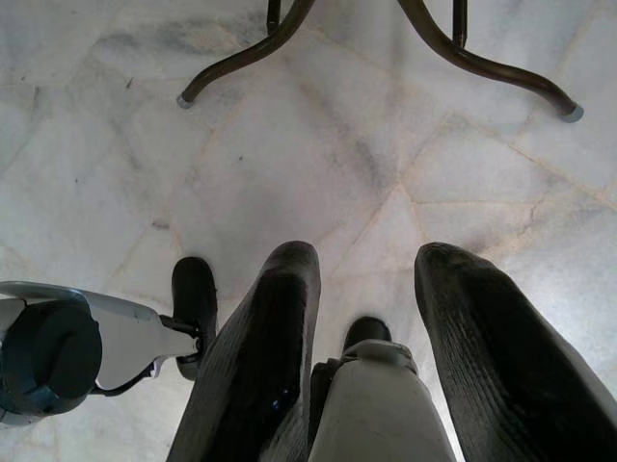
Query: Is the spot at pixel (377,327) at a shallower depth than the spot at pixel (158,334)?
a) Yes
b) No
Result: b)
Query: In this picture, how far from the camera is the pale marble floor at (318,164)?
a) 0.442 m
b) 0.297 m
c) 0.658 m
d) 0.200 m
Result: c)
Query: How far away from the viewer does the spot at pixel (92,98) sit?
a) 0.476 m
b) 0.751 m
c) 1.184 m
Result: b)
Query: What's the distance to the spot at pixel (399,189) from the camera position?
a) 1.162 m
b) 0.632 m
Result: b)
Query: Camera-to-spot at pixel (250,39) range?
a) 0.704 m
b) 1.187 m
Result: a)
